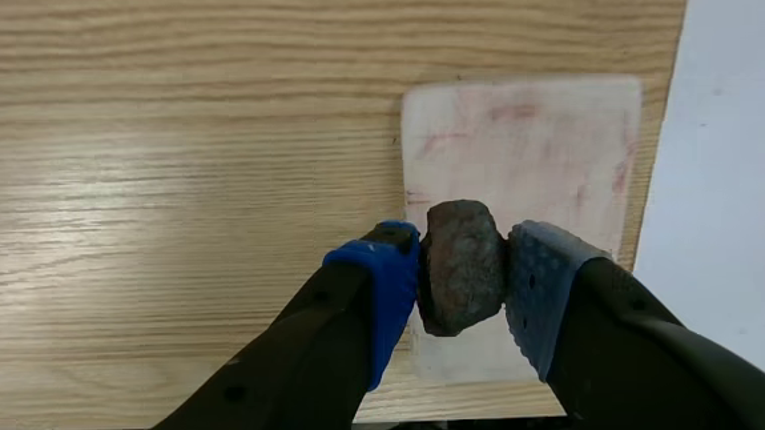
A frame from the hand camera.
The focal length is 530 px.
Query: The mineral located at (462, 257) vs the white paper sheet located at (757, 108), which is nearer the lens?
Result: mineral
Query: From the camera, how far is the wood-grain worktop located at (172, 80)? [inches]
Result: 5
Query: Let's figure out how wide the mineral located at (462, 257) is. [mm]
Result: 21
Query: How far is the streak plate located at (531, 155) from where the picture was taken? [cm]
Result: 14
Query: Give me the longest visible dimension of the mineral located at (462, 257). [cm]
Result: 3
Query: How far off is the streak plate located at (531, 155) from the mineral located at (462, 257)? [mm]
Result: 36
